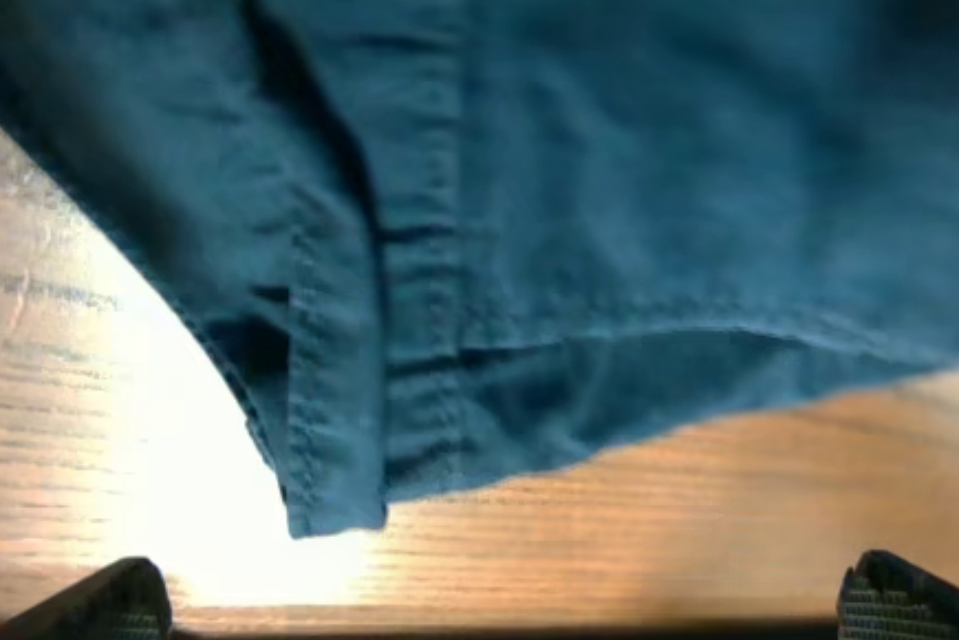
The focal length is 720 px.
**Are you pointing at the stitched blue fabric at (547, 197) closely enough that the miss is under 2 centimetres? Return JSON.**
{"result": false}

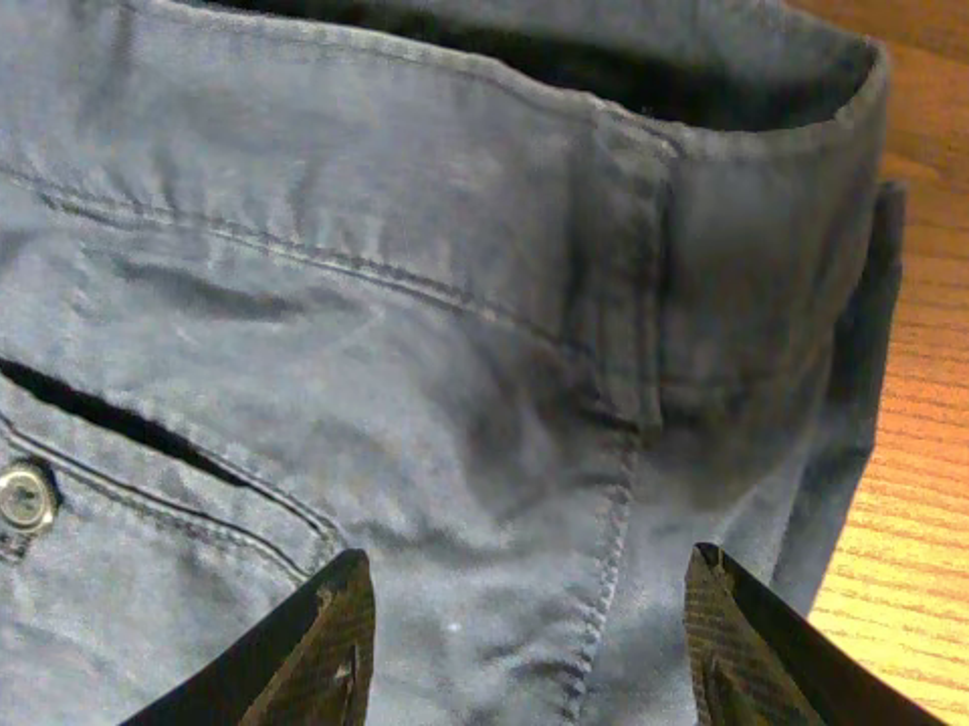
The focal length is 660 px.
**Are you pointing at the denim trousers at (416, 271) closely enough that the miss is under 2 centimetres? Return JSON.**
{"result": false}

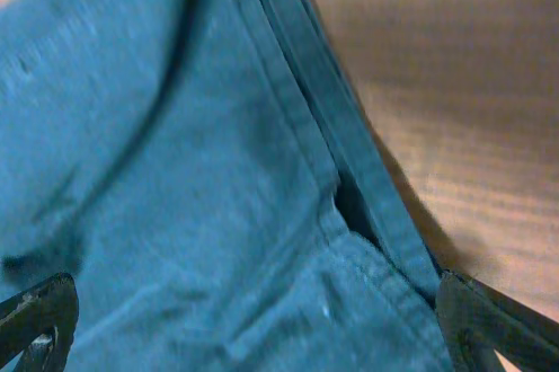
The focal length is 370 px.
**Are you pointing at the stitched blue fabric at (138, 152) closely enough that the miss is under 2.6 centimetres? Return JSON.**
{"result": false}

